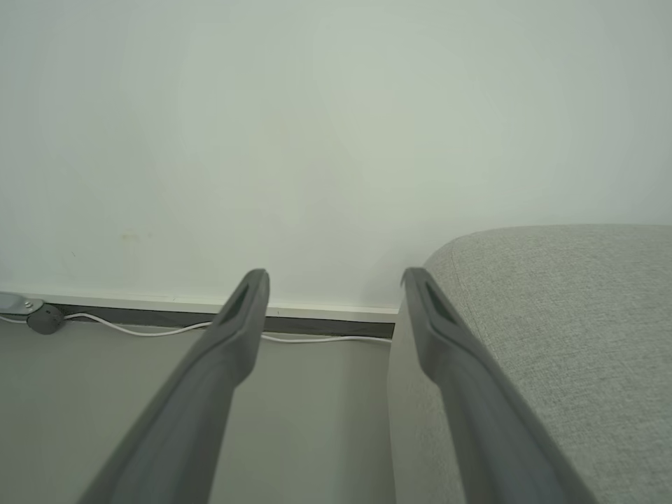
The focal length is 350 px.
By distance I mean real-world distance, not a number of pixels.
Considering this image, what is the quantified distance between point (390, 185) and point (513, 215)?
0.189 metres

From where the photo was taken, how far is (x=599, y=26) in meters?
0.389

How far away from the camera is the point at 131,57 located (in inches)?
17.29

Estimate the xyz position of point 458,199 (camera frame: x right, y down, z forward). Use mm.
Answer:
(180, -78, 517)

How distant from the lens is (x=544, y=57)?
0.411 meters

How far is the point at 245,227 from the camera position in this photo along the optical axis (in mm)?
571

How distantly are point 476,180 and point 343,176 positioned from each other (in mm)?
190

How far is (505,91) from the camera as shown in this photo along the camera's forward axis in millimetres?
434

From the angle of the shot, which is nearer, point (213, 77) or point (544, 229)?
point (544, 229)

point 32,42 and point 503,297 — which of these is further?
point 32,42

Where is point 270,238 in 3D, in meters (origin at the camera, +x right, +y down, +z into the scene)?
(-0.111, -0.023, 0.581)

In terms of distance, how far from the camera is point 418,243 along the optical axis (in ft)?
1.843

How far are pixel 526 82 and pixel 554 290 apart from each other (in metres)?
0.295

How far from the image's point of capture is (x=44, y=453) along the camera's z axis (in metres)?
0.473

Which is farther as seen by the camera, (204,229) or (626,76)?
(204,229)

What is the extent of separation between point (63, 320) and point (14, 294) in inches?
4.59

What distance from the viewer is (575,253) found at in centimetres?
30.2
